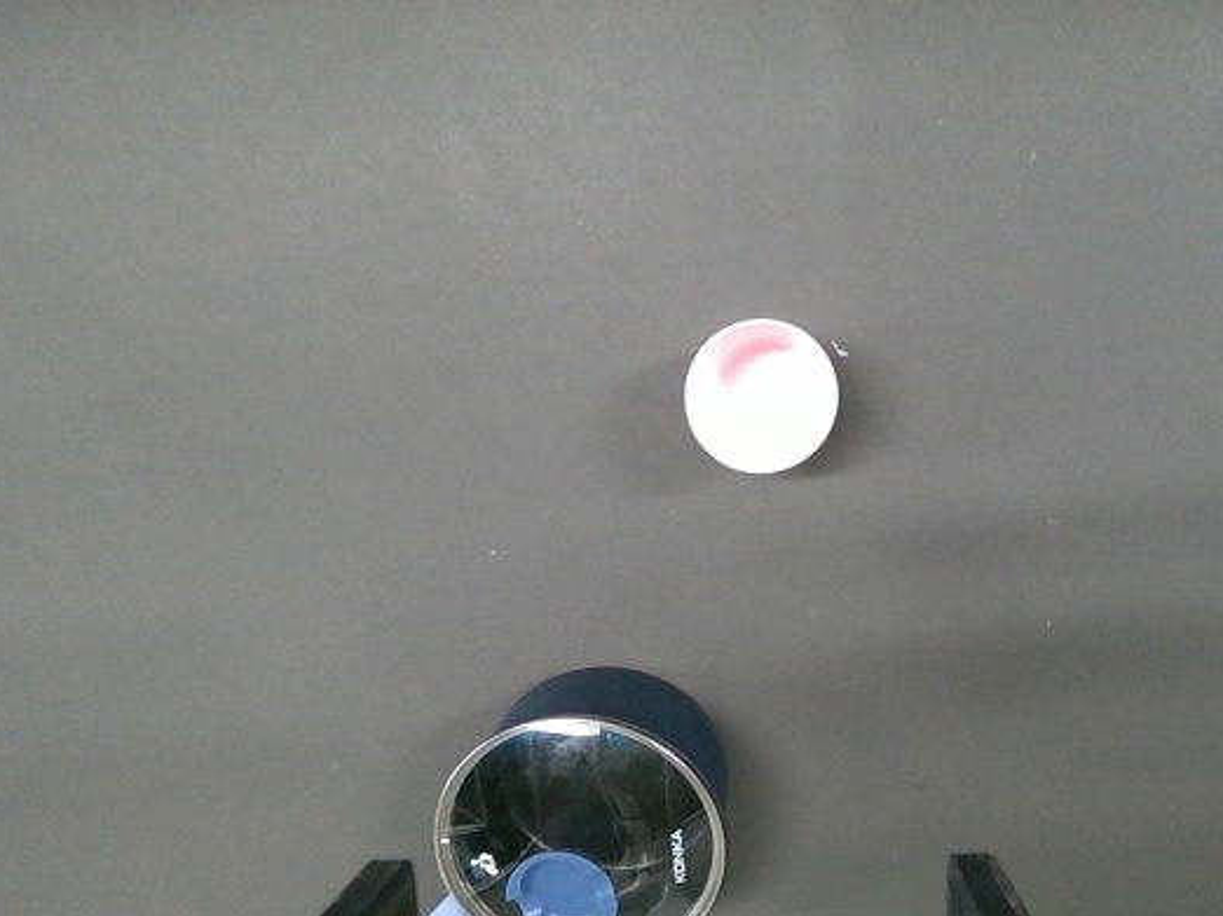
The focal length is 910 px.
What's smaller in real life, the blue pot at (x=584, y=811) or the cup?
The cup.
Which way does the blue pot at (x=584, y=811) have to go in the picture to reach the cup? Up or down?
Up.
